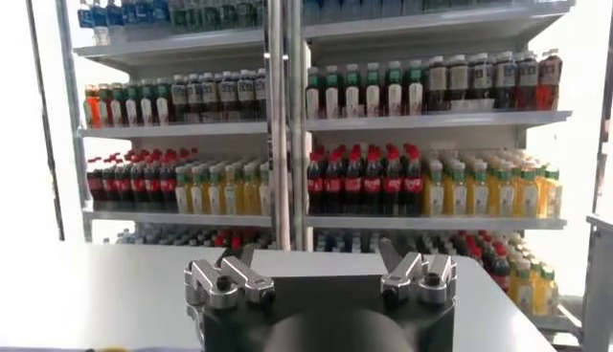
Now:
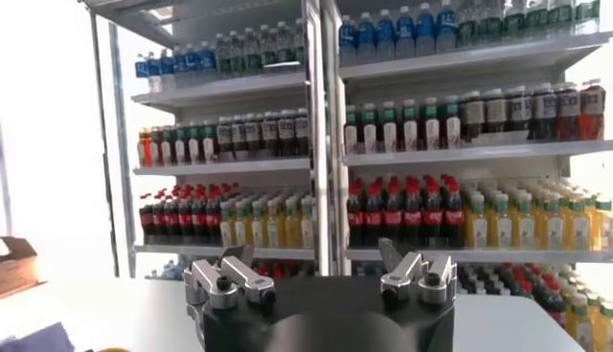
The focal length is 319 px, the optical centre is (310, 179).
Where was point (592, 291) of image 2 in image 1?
[535, 256]
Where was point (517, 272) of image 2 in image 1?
[470, 239]
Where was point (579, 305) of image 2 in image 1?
[523, 270]
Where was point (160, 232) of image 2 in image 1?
[111, 198]
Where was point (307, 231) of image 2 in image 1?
[266, 198]
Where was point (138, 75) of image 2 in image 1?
[82, 24]
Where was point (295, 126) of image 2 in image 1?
[255, 88]
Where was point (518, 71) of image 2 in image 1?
[484, 40]
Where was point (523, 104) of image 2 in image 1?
[484, 72]
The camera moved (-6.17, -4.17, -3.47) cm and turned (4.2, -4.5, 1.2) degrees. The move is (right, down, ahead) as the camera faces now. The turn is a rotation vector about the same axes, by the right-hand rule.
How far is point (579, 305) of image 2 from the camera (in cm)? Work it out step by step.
Same point in image 1: (523, 270)
Lens distortion: small
With the camera's turn undone = (523, 270) rotated by (-4.2, 4.5, -1.2) degrees = (570, 297)
Parallax in x = 570 - 579 = -9 px, too small to triangulate
Depth: about 101.1 cm
